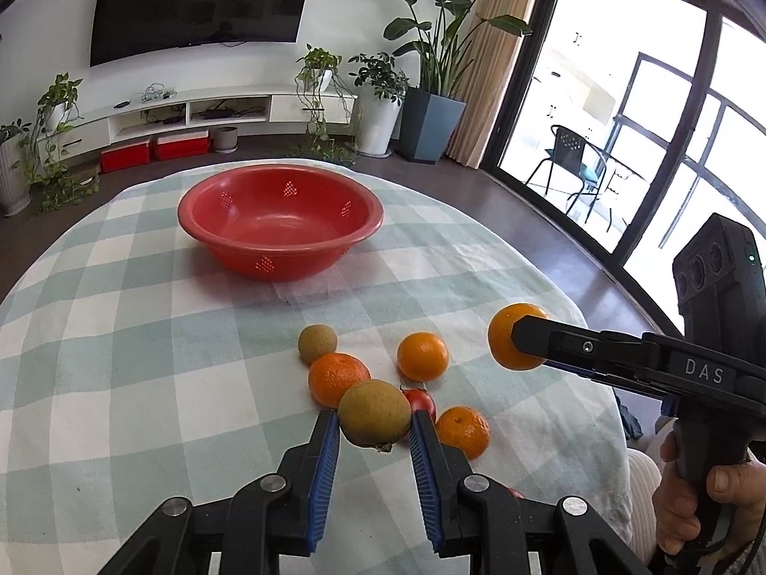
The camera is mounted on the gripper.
The true width of the yellow-brown round fruit @ (374, 413) is 3 centimeters.
When the small brown fruit @ (317, 342) and the red bowl are compared by distance to the camera, the closer is the small brown fruit.
The z-distance from the camera to the yellow-brown round fruit @ (374, 413) is 11 centimeters.
